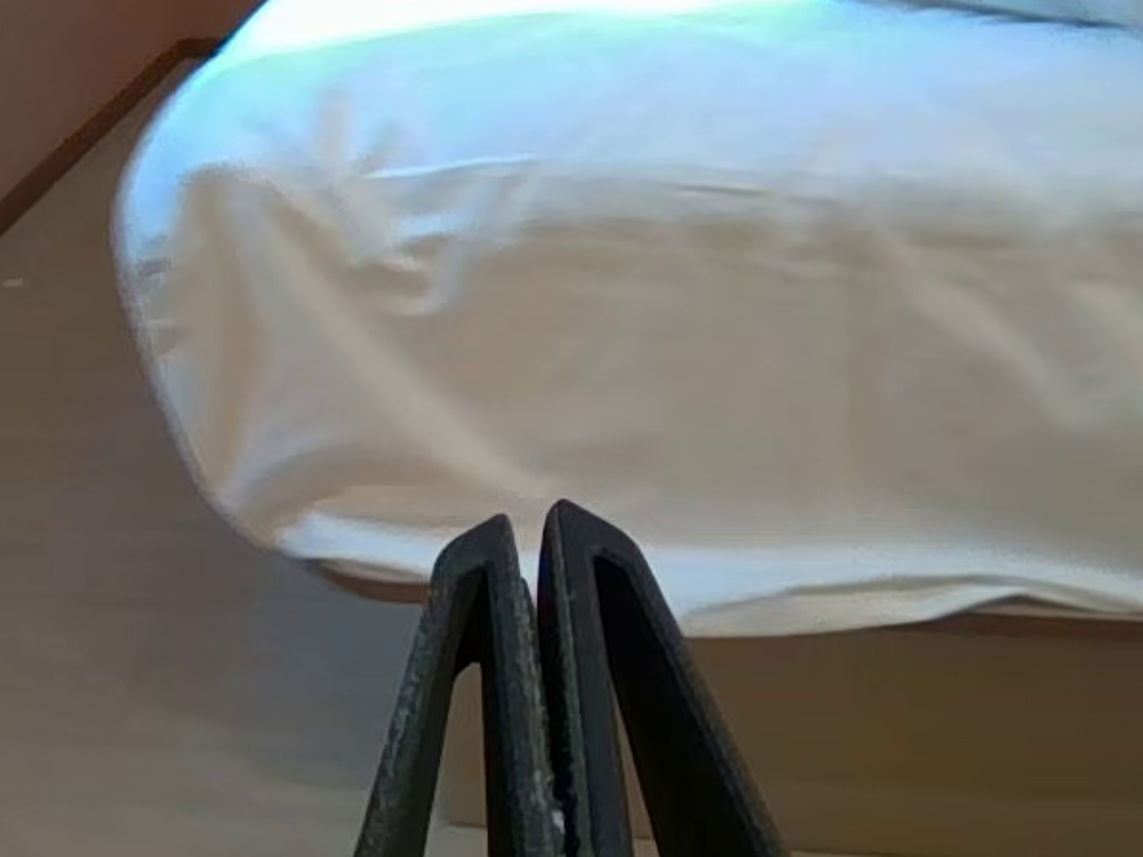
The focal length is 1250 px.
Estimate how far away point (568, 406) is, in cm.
70.5
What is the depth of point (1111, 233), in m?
0.605
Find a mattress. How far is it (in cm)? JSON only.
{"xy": [964, 309], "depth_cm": 63.2}
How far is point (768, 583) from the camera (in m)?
0.712
